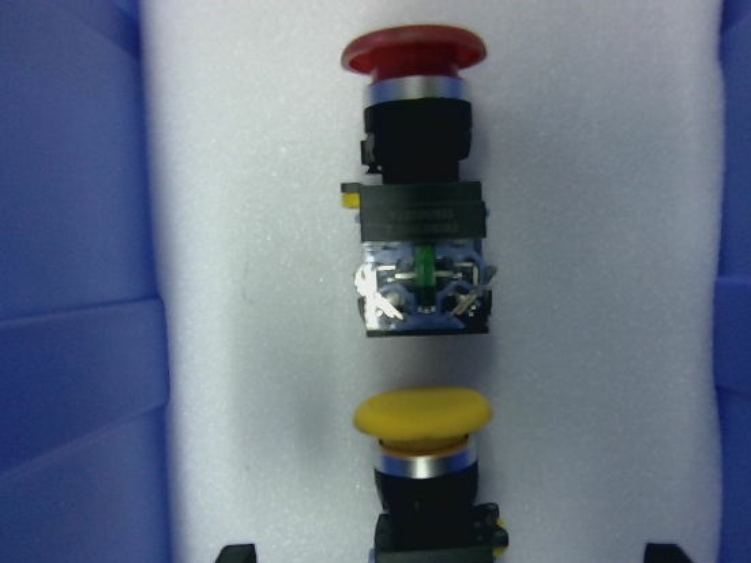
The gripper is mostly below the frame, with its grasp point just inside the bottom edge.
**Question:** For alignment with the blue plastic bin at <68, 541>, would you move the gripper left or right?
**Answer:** Left

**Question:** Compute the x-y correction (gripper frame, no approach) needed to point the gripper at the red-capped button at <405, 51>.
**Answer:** Left by 1.3 centimetres, up by 12.6 centimetres

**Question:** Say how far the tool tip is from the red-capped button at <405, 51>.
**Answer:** 12.7 centimetres

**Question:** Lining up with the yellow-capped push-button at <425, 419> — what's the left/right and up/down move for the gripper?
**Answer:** Left by 0.8 centimetres, up by 3.3 centimetres

